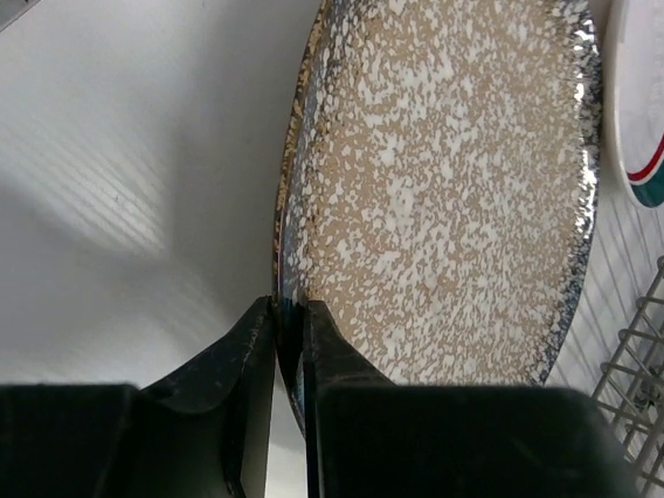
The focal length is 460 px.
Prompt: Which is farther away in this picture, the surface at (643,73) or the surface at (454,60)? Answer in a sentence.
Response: That would be the surface at (643,73).

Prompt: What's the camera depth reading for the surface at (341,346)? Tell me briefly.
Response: Roughly 9.9 centimeters.

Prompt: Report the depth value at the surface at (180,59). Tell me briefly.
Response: Approximately 14.8 centimeters.

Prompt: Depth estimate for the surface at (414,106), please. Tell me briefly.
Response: Somewhere near 18.8 centimeters.

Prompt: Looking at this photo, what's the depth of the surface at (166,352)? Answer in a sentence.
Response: I'd estimate 16.1 centimeters.

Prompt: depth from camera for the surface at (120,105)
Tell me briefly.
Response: Roughly 13.9 centimeters from the viewpoint.

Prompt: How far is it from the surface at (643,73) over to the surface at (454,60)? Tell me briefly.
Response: Close to 23.1 centimeters.

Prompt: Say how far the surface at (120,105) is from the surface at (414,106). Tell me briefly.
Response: Just about 11.1 centimeters.

